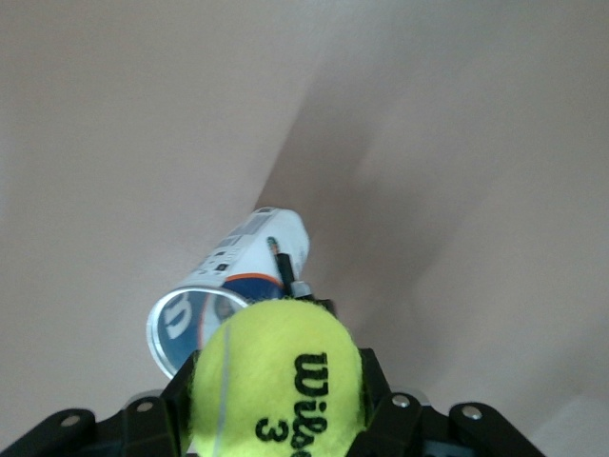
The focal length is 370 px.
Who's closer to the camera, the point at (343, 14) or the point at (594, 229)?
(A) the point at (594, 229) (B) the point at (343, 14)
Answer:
(B)
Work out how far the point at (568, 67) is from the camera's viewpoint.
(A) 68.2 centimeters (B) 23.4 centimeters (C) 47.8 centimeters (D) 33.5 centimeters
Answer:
(D)
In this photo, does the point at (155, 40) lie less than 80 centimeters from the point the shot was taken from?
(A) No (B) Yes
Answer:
(B)
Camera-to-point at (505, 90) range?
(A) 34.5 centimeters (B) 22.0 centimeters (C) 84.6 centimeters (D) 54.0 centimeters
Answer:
(A)
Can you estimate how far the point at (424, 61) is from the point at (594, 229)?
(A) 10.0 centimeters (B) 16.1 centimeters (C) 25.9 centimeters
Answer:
(C)
